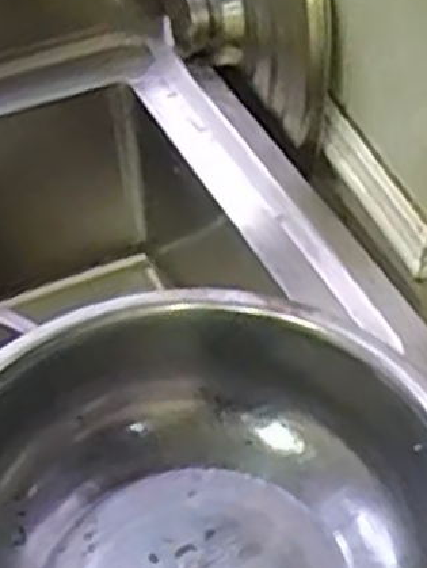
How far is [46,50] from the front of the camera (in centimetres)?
114.8

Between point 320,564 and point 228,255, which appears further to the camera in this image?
point 228,255

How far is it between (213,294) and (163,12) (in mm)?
540

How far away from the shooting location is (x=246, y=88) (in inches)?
43.27

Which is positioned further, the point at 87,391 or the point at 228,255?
the point at 228,255

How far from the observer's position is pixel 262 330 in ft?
2.31

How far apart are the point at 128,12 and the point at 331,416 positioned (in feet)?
2.05

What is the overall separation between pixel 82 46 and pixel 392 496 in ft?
2.18

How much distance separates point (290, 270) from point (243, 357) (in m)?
0.31

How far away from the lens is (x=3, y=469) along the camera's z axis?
27.90 inches

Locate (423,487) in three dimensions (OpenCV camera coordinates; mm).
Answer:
(131, 126, 662)

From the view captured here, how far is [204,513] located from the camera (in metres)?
0.73

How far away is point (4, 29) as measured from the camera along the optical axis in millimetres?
1117

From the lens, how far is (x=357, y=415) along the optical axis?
687 mm

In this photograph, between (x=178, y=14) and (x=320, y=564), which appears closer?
(x=320, y=564)

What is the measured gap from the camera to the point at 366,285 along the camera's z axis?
926 millimetres

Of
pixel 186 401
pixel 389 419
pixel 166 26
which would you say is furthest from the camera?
pixel 166 26

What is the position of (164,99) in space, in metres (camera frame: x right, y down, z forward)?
(-0.050, -0.193, 1.128)

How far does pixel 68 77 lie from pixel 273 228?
31.7 centimetres

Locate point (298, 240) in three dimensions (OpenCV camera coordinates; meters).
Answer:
(0.078, -0.040, 0.979)

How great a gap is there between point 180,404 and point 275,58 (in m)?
0.39

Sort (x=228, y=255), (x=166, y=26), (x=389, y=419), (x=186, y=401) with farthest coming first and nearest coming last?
1. (x=228, y=255)
2. (x=166, y=26)
3. (x=186, y=401)
4. (x=389, y=419)

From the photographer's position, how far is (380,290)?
0.92 meters
